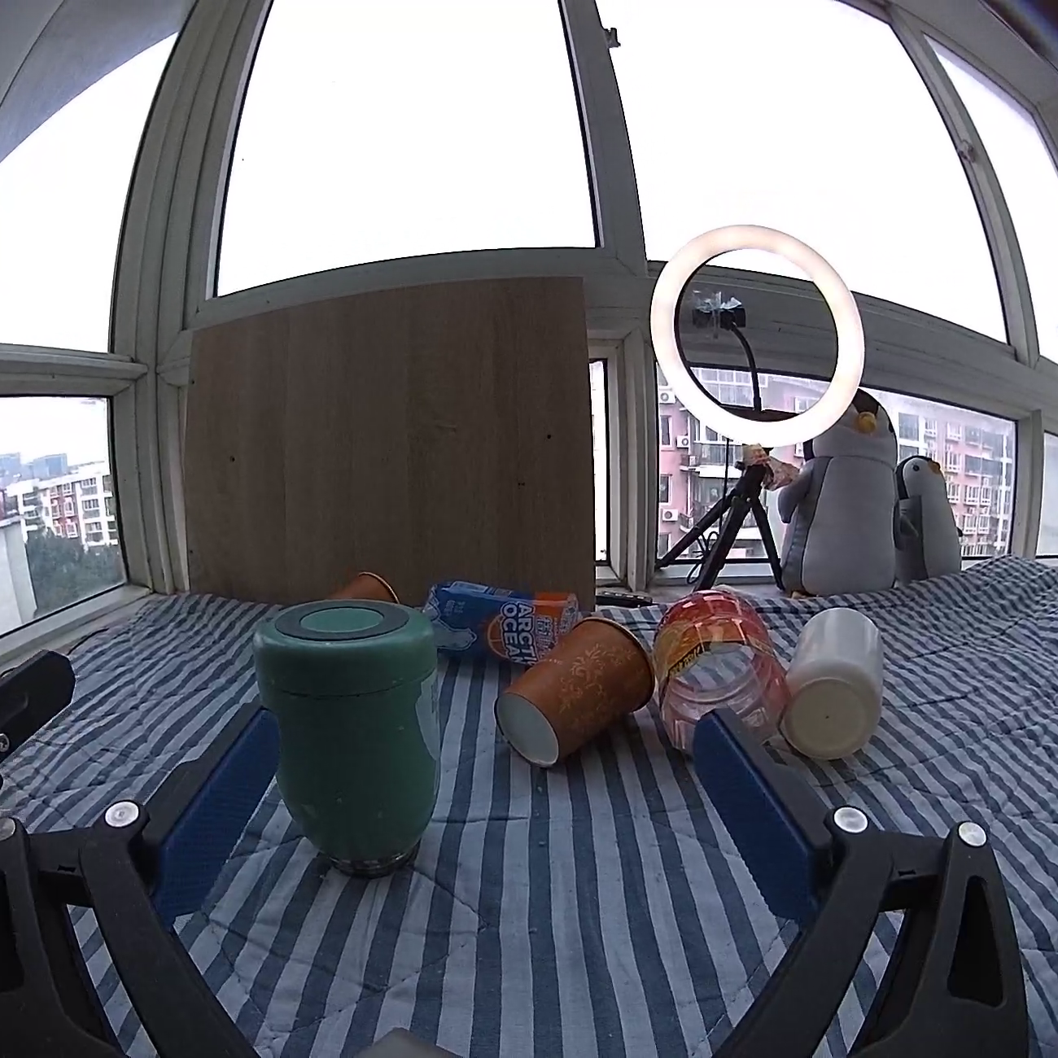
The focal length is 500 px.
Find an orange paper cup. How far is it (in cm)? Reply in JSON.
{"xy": [596, 674], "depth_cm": 28.5}
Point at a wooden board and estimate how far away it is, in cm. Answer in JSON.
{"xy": [402, 435], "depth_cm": 57.5}
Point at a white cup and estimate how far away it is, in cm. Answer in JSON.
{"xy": [837, 670], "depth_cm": 23.5}
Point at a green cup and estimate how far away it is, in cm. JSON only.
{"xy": [343, 670], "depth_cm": 16.8}
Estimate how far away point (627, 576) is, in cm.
66.0
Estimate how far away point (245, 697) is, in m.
0.36
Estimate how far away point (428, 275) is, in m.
0.58
